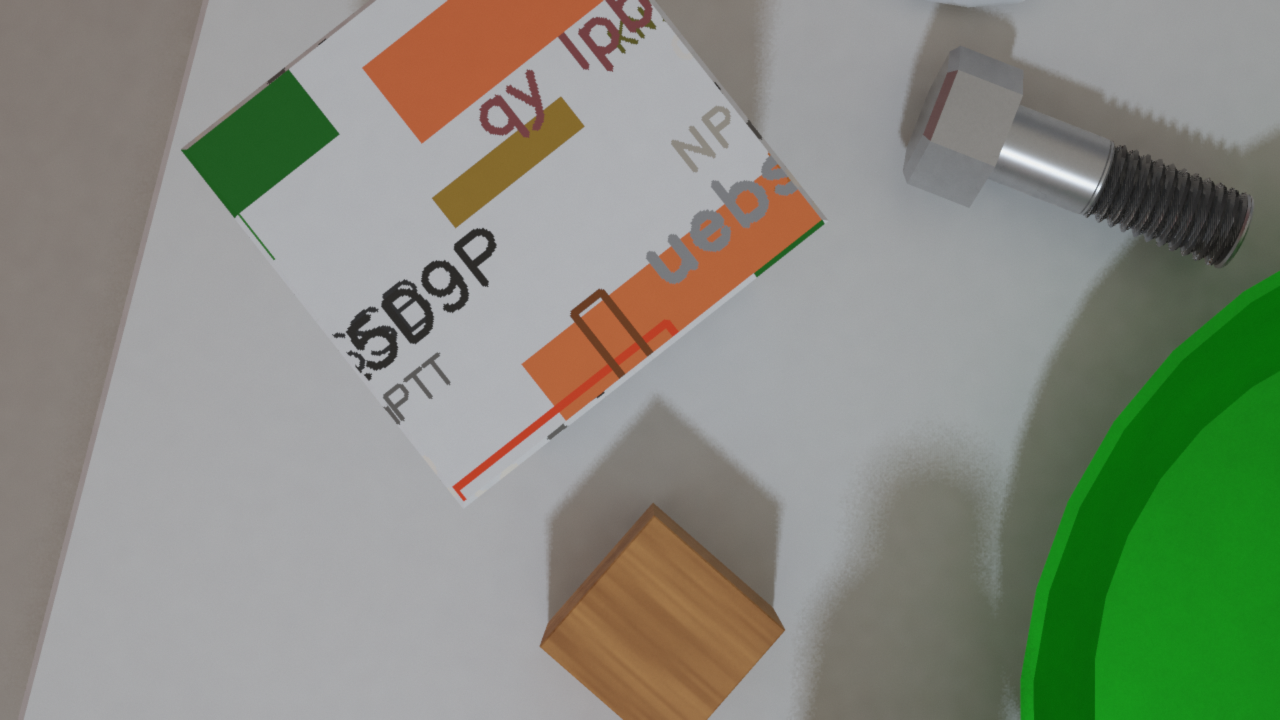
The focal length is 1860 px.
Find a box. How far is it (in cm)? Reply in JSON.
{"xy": [502, 208], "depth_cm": 27.3}
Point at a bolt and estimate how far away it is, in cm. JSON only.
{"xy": [1061, 164], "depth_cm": 44.1}
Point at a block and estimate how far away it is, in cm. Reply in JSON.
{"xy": [661, 626], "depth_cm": 42.6}
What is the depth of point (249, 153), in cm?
27.3
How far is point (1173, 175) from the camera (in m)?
0.444
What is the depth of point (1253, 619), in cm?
46.2
